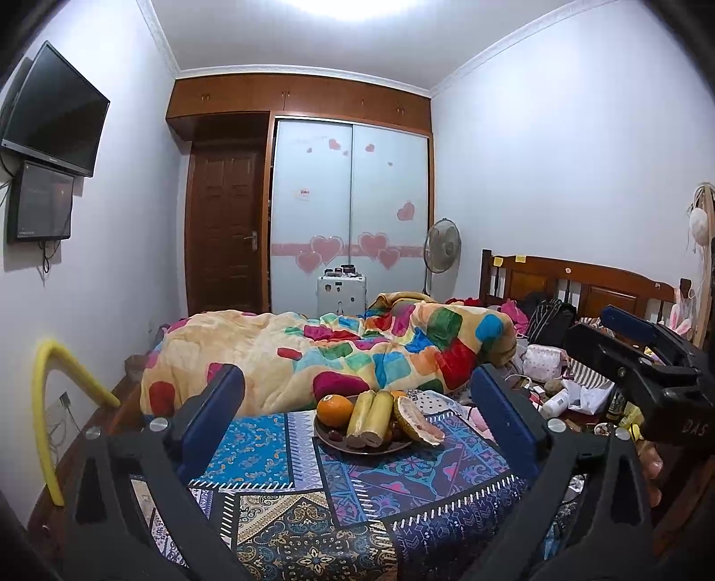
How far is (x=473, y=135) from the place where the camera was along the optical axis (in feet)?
6.00

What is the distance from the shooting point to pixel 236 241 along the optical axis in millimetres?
2619

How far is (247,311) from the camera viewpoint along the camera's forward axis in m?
2.74

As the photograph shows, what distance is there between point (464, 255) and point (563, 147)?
47.25 inches

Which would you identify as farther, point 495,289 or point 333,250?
point 333,250

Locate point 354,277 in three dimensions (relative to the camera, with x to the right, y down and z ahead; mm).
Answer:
(-27, -77, 2047)

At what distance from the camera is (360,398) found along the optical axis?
1.511 feet

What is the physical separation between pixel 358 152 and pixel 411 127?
2.079 feet

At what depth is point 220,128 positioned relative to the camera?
210.4 centimetres

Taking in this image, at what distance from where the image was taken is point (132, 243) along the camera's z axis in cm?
146.4

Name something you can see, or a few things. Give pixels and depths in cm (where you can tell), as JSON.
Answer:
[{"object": "headboard", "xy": [581, 286], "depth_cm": 108.9}, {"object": "dark plate", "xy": [358, 449], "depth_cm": 38.5}, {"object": "patterned blue cloth", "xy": [367, 501], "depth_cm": 28.1}, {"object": "yellow foam tube", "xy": [38, 402]}, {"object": "colourful blanket", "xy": [358, 349], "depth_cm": 92.5}]

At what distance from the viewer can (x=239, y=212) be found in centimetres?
258.4

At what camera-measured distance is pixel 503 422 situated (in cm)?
8.6

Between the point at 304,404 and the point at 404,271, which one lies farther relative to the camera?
the point at 404,271

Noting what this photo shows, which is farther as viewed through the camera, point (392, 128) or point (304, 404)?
point (392, 128)

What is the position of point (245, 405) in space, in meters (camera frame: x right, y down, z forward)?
(-0.290, 0.302, 0.619)

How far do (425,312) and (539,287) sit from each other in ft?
2.84

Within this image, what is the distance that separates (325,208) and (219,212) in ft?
3.92
